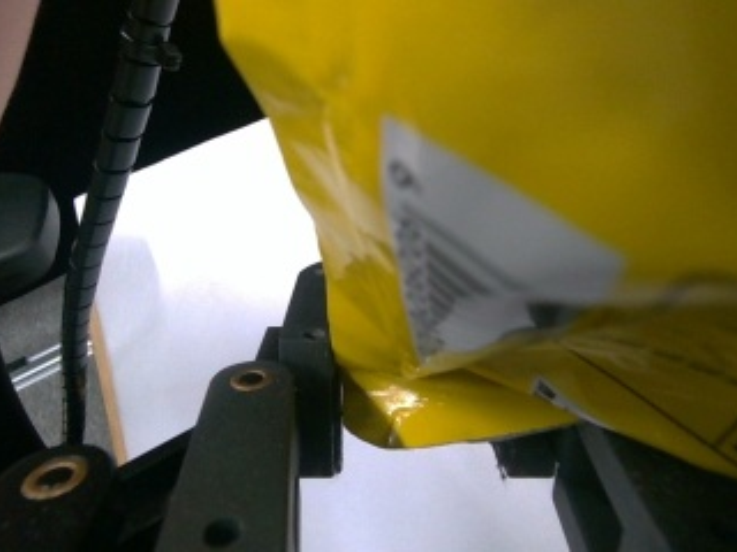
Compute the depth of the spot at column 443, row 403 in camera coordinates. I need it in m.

Approximately 0.075 metres.

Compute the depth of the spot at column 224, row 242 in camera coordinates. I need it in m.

Approximately 0.298 metres.

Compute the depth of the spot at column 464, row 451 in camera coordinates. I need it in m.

Approximately 0.192 metres.

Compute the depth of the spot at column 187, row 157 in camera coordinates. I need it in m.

Approximately 0.367 metres.

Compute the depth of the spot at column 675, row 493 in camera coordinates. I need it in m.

Approximately 0.054 metres.

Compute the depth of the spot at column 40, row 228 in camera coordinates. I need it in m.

Approximately 0.221 metres.

